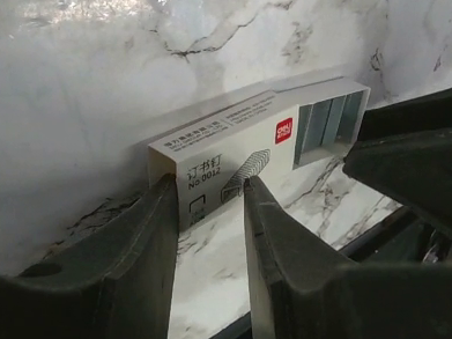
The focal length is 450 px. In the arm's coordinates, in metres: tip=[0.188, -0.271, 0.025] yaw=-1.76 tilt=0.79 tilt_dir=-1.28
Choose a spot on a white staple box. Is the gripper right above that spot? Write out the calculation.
White staple box: at (234, 145)
Where the gripper would land: (211, 185)
Error right in the picture ≈ 0.007 m
Error up in the picture ≈ 0.015 m
Picture right, in the arm's axes = (cos(yaw), sin(yaw)) = (cos(-1.76), sin(-1.76)) = (-0.188, -0.982)
Picture up, in the arm's axes = (-sin(yaw), cos(yaw)) = (0.982, -0.188)
Move = error right × picture right + error up × picture up = 0.007 × (-0.188, -0.982) + 0.015 × (0.982, -0.188) = (0.013, -0.010) m
New position = tip + move = (0.188, -0.271) + (0.013, -0.010) = (0.201, -0.281) m
Distance to move = √(0.013² + (-0.010)²) = 0.016 m
Lined up (within 0.02 m)? 0.016 < 0.02, so yes
